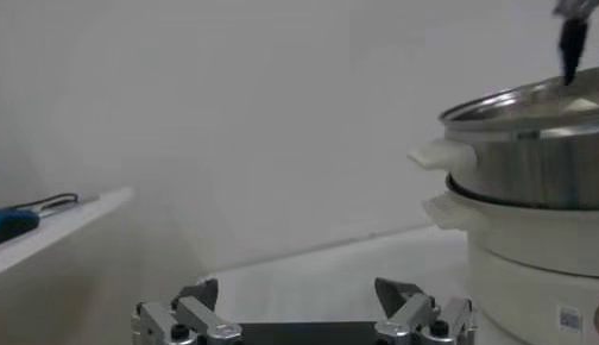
In this picture, how far from the camera is the steamer at x=559, y=150? Report lengths in metres.
That's 0.294 meters.
So how far away from us is the spot at pixel x=237, y=265 in this picture? Report lengths in metres.
Roughly 0.761 meters from the viewpoint.
0.3 meters — is the spot at pixel x=398, y=146 closer than that to the camera?
No.
How far apart, point to point, are the steamer at x=559, y=150 and the spot at pixel x=237, y=265? Report lengths in metres.
I get 0.595 meters.
